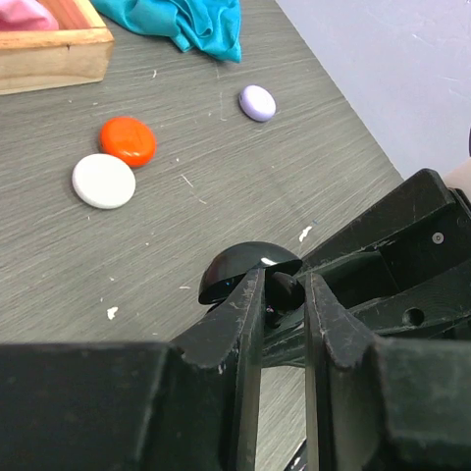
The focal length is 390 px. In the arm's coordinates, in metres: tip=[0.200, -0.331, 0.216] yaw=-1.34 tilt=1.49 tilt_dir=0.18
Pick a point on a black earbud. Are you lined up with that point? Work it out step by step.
Black earbud: at (286, 287)
Where the gripper would land if lowered vertically: (132, 380)
Gap right in the picture ≈ 0.006 m
Gap up in the picture ≈ 0.000 m
Picture right, in the arm's axes = (cos(yaw), sin(yaw)) = (cos(-1.34), sin(-1.34)) = (0.229, -0.973)
Picture up, in the arm's axes = (-sin(yaw), cos(yaw)) = (0.973, 0.229)
Move = gap right × picture right + gap up × picture up = 0.006 × (0.229, -0.973) + 0.000 × (0.973, 0.229) = (0.001, -0.006) m
New position = tip + move = (0.200, -0.331) + (0.001, -0.006) = (0.201, -0.337) m
Length of the move = √(0.001² + (-0.006)²) = 0.006 m
Lined up (within 0.02 m)? 0.006 < 0.02, so yes
